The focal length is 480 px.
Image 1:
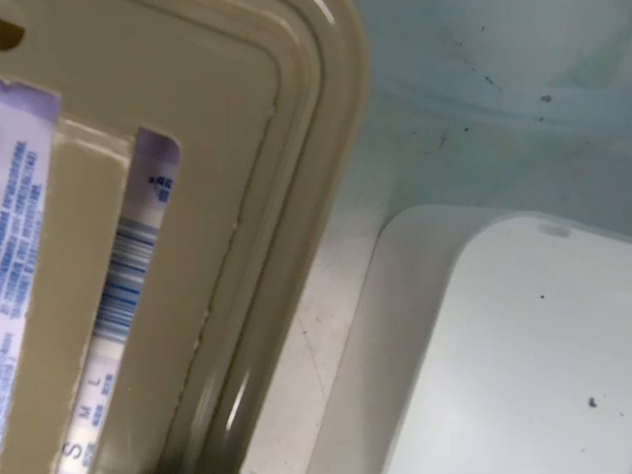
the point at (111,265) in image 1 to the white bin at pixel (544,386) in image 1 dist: 18 centimeters
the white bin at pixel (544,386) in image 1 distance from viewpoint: 21 centimeters
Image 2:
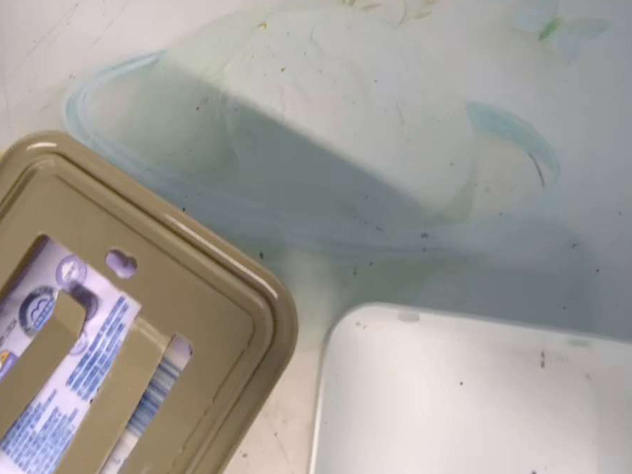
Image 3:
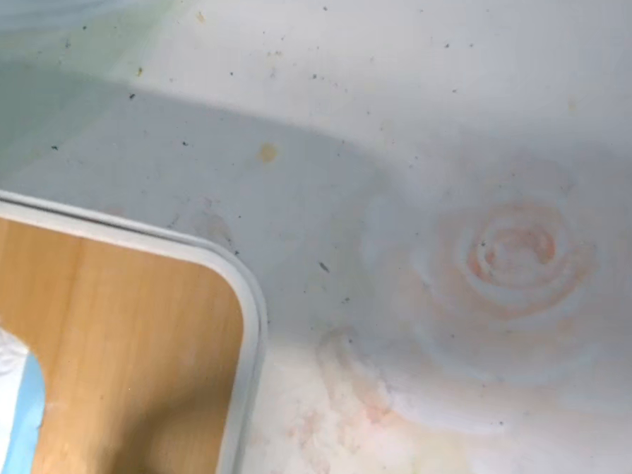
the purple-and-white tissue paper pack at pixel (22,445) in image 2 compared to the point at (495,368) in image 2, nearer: The purple-and-white tissue paper pack at pixel (22,445) in image 2
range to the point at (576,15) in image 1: 20 centimeters
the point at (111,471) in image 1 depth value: 9 centimeters
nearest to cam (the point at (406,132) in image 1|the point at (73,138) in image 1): The point at (73,138) in image 1
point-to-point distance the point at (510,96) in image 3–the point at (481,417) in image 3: 10 centimeters
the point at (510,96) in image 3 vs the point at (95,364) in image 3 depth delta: 5 centimeters
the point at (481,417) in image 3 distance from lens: 17 centimeters
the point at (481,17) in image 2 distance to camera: 30 centimeters
